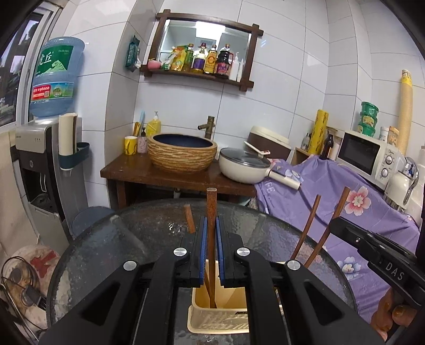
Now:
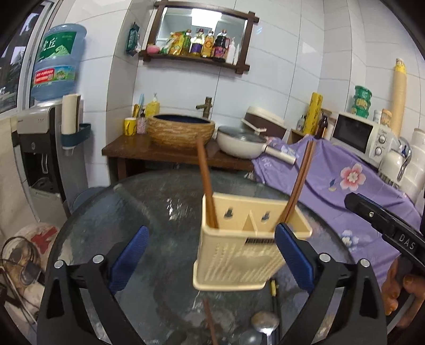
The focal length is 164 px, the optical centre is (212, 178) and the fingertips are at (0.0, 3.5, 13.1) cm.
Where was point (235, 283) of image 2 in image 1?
[229, 329]
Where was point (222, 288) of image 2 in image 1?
[216, 332]
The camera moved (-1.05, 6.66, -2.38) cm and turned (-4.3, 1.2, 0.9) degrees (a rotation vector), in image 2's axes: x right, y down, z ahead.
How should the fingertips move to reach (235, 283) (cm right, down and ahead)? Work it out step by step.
Same point in image 1: (229, 329)
Lens distortion: too large to triangulate
Depth ≈ 22.7 cm
Right of the camera ≈ 3.9 cm
Down from the camera ≈ 17.3 cm
From the fingertips = (right, down, depth) - fingertips = (3.9, 17.3, 22.7) - (0.0, 3.5, 13.1) = (3.9, 13.8, 9.6) cm
Between the fingers? no
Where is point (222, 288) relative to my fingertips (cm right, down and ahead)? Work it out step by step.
Same point in image 1: (216, 332)
Lens distortion: too large to triangulate
Depth ≈ 23.3 cm
Right of the camera ≈ 1.8 cm
Down from the camera ≈ 18.8 cm
From the fingertips = (right, down, depth) - fingertips = (1.8, 18.8, 23.3) - (0.0, 3.5, 13.1) = (1.8, 15.3, 10.2) cm
Between the fingers? no
